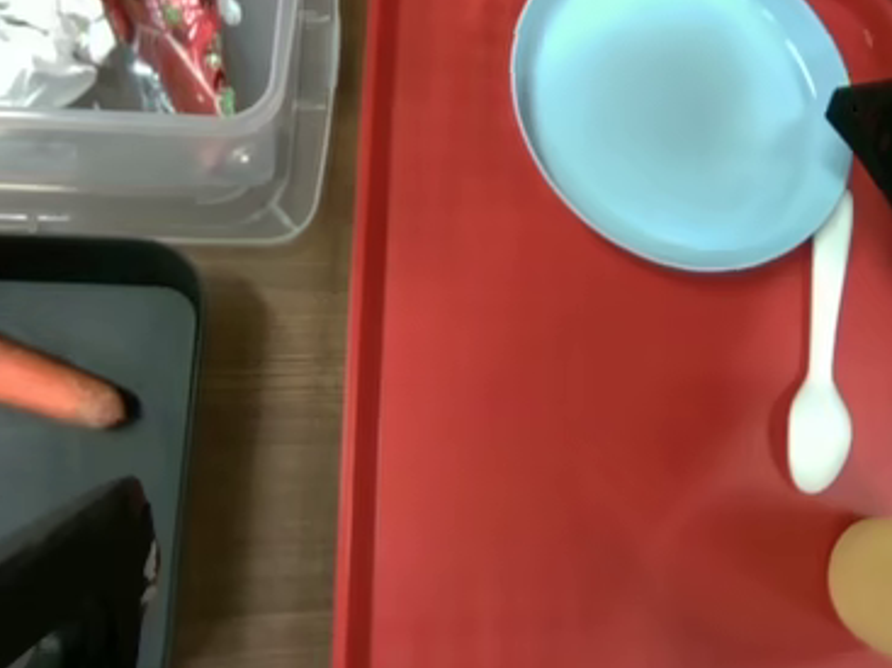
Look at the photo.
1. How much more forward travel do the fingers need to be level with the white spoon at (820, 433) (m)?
Looks like 0.224 m.
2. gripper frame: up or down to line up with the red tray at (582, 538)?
To aim directly at the red tray at (582, 538), the end effector must shift, in its own frame, down.
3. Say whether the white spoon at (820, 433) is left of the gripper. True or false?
False
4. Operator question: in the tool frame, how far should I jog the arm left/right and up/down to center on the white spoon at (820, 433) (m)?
It's 0.132 m to the right and 0.174 m down.
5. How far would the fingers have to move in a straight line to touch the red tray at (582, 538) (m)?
roughly 0.267 m
